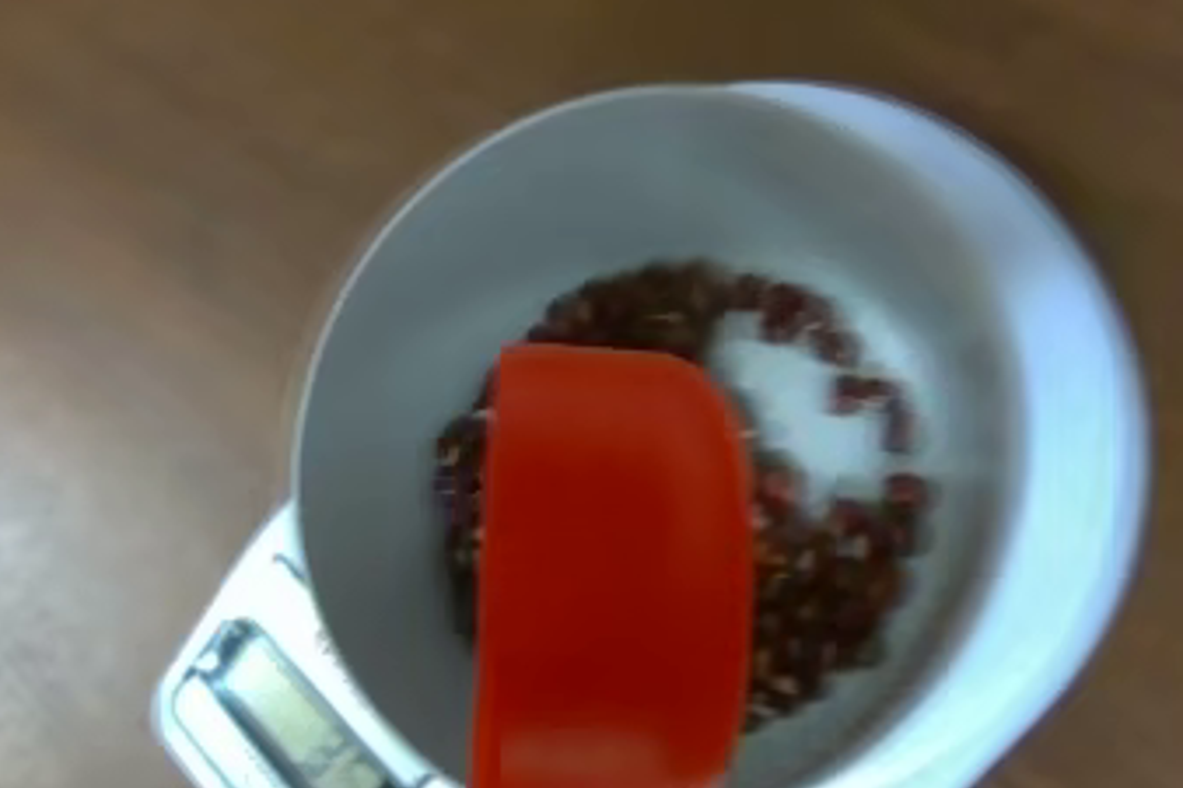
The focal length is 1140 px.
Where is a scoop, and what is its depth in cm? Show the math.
Position in the image: (614, 572)
Edges: (482, 635), (748, 652)
Apparent size = √((748 - 482)² + (652 - 635)²) = 267 px
True size ≈ 2.4 cm
Distance from the camera = focal length · true size / apparent size = 1140 · 2.4 / 267 = 10.2 cm
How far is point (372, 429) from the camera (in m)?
0.214
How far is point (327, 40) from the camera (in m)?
0.316
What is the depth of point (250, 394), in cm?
31.4
